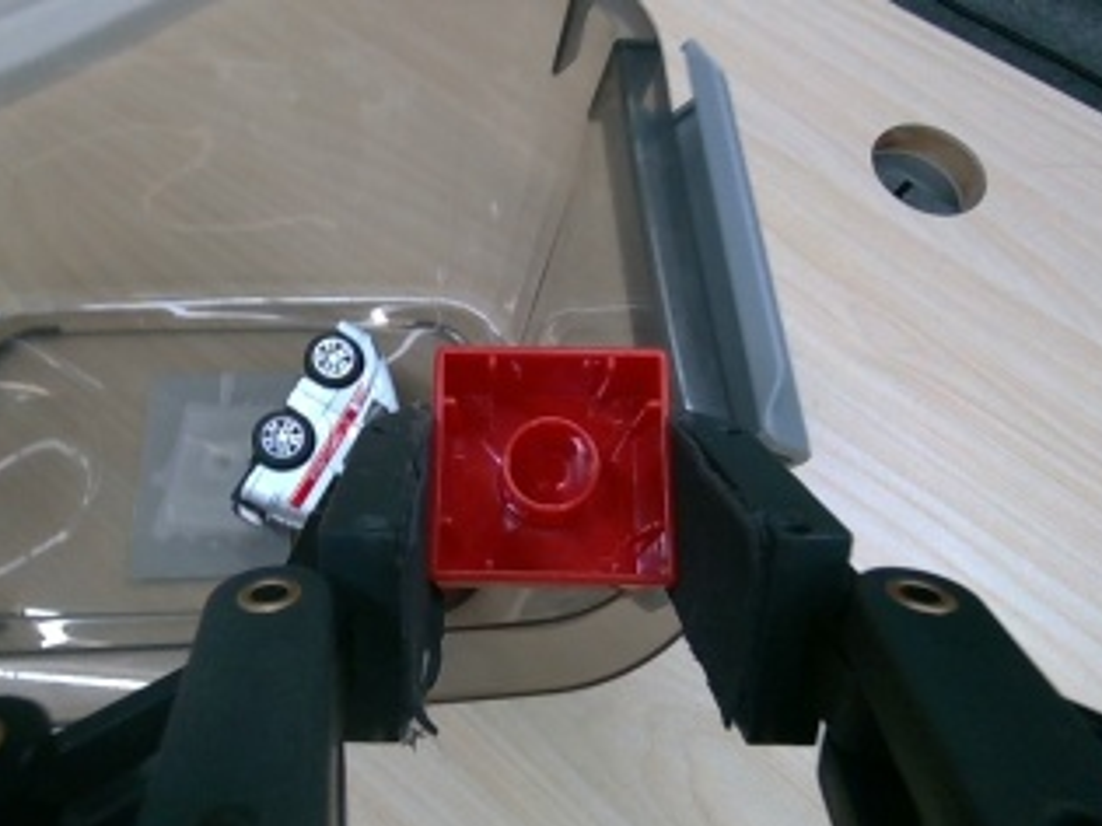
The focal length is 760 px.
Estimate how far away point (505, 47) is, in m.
0.188
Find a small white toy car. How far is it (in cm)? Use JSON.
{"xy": [306, 435], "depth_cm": 21.1}
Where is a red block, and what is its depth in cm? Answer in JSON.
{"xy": [551, 502], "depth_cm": 10.2}
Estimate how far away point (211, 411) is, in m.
0.261
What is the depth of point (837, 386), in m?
0.280
